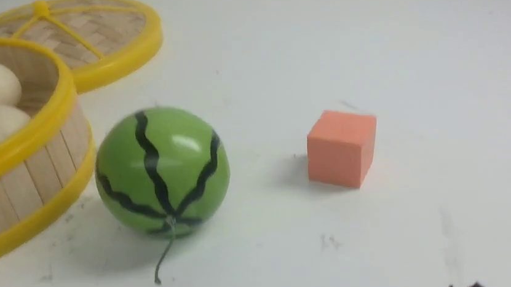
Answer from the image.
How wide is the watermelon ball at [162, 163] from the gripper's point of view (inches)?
2.8
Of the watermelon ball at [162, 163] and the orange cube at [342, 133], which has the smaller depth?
watermelon ball
